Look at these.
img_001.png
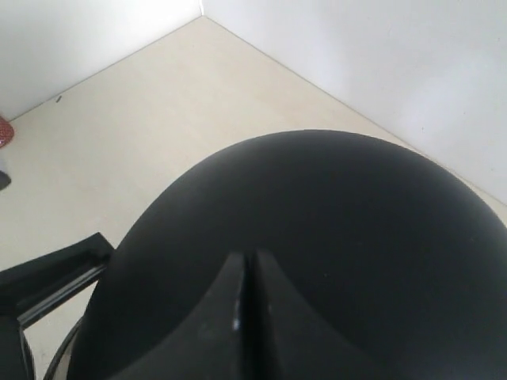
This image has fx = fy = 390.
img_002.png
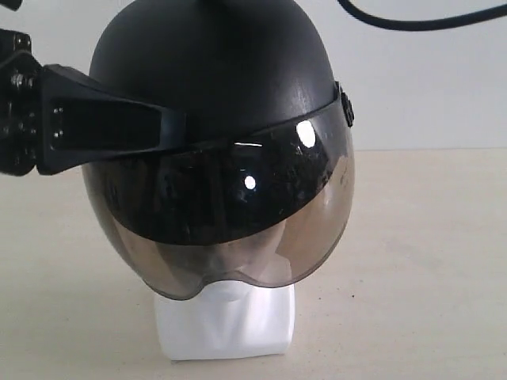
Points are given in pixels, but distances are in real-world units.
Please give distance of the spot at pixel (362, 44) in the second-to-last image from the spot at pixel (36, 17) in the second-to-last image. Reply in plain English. Estimated: 57.1 centimetres.
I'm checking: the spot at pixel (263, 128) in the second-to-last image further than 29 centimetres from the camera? yes
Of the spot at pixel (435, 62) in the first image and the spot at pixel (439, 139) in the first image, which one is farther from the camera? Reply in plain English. I'd go with the spot at pixel (439, 139) in the first image.
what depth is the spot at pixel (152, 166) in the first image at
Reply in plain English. It's roughly 67.4 centimetres from the lens.
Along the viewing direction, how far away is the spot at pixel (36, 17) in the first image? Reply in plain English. I'd say 70.6 centimetres.
